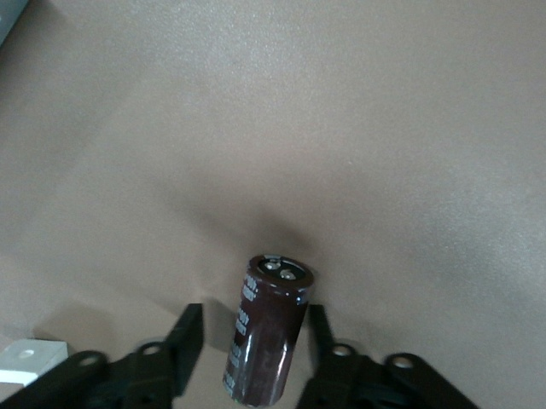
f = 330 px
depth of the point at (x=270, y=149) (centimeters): 15
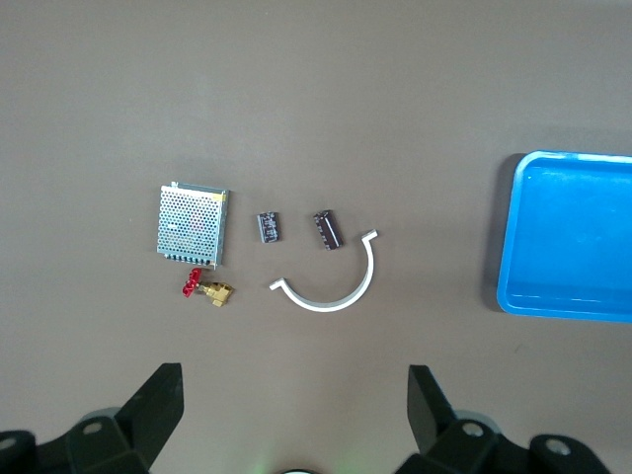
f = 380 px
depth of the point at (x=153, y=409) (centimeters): 12
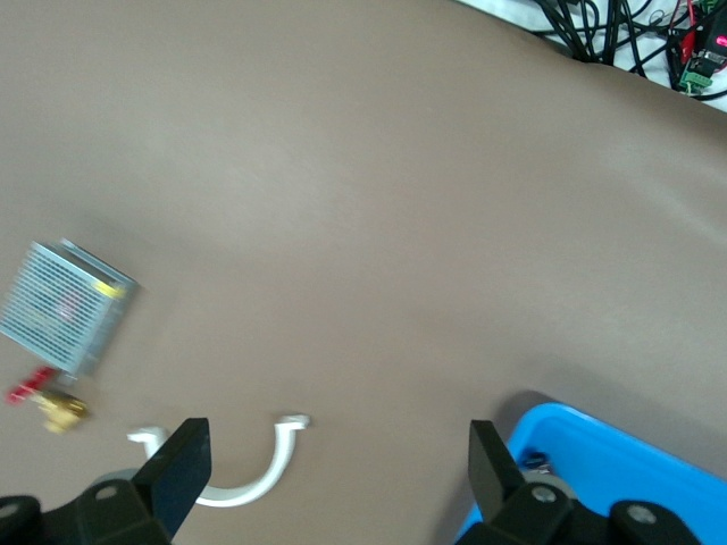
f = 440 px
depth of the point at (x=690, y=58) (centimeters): 45
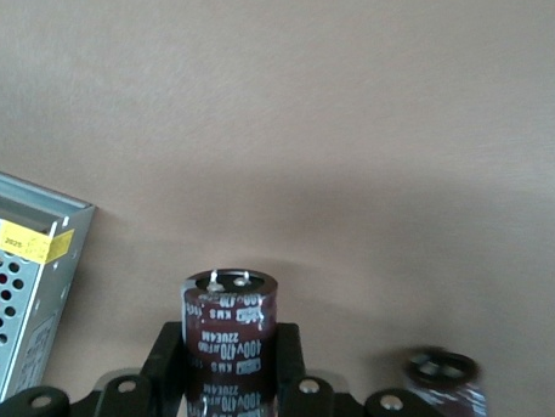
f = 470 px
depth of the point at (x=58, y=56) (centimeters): 19
